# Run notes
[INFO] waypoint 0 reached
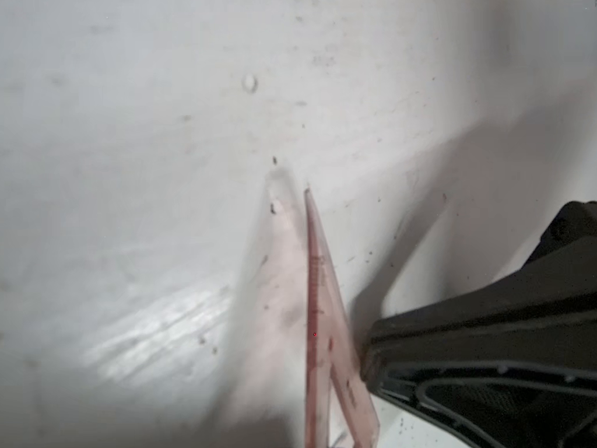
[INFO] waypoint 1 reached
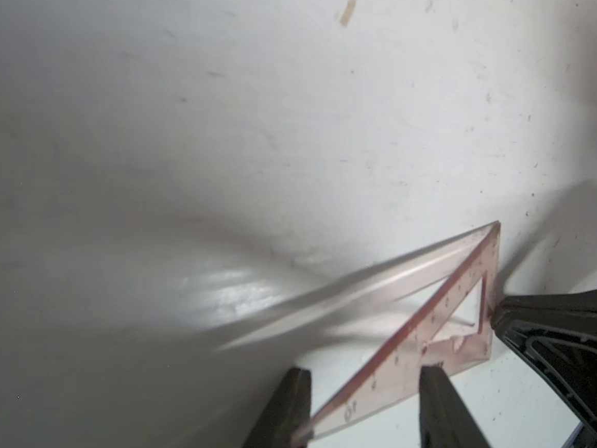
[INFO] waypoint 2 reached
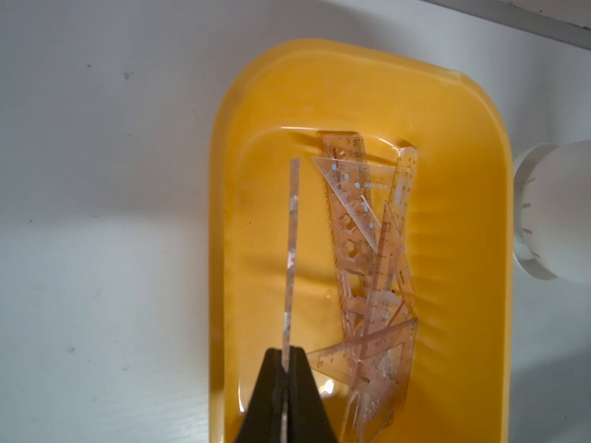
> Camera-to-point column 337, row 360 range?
Approximately 18.3 cm.
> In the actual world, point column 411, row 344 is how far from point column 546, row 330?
I get 19.5 cm.
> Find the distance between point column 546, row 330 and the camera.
27.6 cm from the camera.
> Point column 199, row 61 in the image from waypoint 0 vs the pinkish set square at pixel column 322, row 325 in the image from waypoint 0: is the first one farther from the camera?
no
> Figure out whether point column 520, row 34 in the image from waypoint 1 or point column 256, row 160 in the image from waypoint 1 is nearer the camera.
Point column 256, row 160 in the image from waypoint 1 is closer.
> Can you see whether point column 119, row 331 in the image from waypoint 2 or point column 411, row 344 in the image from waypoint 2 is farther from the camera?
Point column 411, row 344 in the image from waypoint 2, by depth.
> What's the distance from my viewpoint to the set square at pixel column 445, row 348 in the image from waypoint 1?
Maybe 14.2 cm.
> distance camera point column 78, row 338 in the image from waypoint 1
Its depth is about 7.4 cm.
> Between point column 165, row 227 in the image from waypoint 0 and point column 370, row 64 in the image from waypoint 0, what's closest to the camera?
It looks like point column 165, row 227 in the image from waypoint 0 is nearer.
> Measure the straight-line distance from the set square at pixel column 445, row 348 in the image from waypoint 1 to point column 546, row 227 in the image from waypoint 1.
Looks like 8.9 cm.
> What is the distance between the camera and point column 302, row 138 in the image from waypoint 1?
That's 8.1 cm.
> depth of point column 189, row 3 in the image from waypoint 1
I'd estimate 6.3 cm.
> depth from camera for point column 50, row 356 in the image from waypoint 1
About 7.3 cm.
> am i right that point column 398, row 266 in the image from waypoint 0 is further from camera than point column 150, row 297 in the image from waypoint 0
yes
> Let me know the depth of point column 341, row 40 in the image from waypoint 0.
About 9.0 cm.
